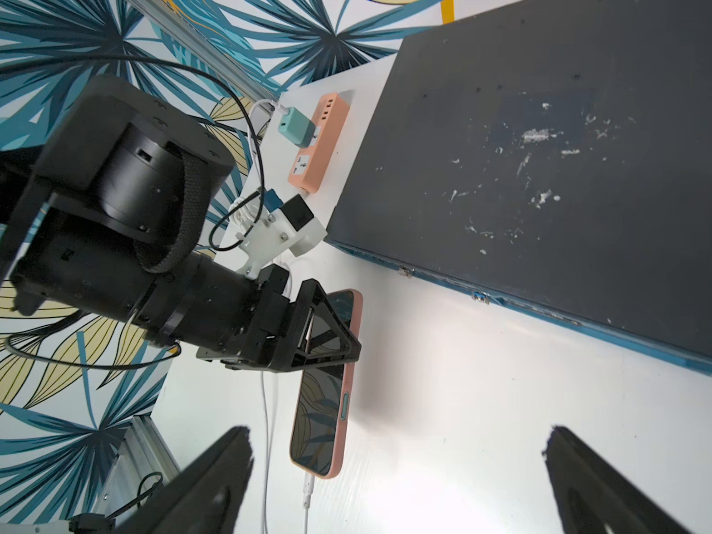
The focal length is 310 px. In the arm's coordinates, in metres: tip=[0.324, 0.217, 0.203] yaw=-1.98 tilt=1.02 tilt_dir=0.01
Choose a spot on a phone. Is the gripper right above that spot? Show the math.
Phone: at (317, 443)
Where the gripper would land: (530, 430)
Offset right in the picture ≈ -0.159 m
Offset up in the picture ≈ -0.012 m
Picture right, in the arm's axes = (cos(yaw), sin(yaw)) = (cos(-1.98), sin(-1.98)) = (-0.398, -0.917)
Picture up, in the arm's axes = (-sin(yaw), cos(yaw)) = (0.917, -0.398)
Move = offset right × picture right + offset up × picture up = -0.159 × (-0.398, -0.917) + (-0.012) × (0.917, -0.398) = (0.052, 0.151) m
Target = tip + move = (0.324, 0.217) + (0.052, 0.151) = (0.376, 0.368) m
Length of the move = √(0.052² + 0.151²) = 0.160 m
Lined up (within 0.02 m)? 0.160 ≥ 0.02, so no
